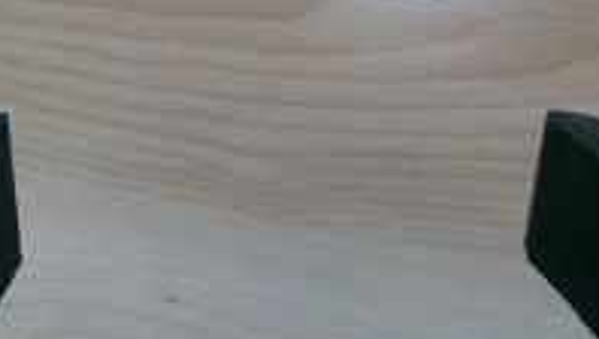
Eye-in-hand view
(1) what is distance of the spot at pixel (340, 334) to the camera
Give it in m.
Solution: 0.161m
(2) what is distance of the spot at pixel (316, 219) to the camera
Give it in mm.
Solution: 176mm
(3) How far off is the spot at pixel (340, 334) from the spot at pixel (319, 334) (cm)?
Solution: 0.5cm
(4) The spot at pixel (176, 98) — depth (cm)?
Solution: 19.4cm
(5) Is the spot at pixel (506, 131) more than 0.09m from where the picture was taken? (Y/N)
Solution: Y
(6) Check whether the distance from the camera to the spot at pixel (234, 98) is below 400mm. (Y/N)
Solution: Y
